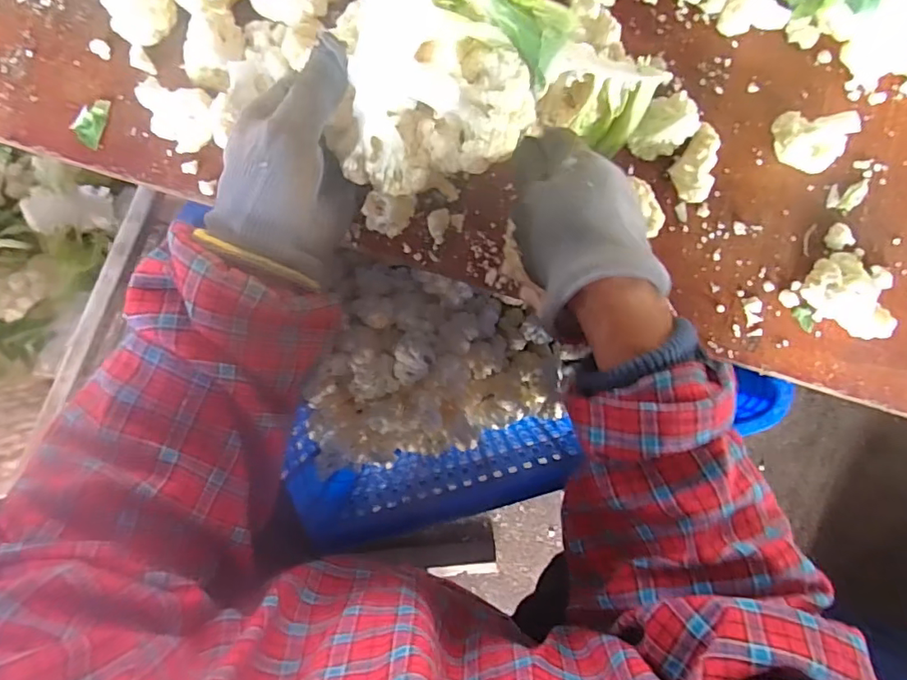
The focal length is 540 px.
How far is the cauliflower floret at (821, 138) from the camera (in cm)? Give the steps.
Opposite edges: (770, 130), (860, 130)
True span ≈ 6.6 cm
Span in pixels = 860 − 770 = 90 px
Depth = focal length × true span / span in pixels = 540 × 6.6 / 90 = 39.6 cm
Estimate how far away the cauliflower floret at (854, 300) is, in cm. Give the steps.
Opposite edges: (801, 288), (891, 288)
True span ≈ 6.8 cm
Span in pixels = 891 − 801 = 90 px
Depth = focal length × true span / span in pixels = 540 × 6.8 / 90 = 40.8 cm
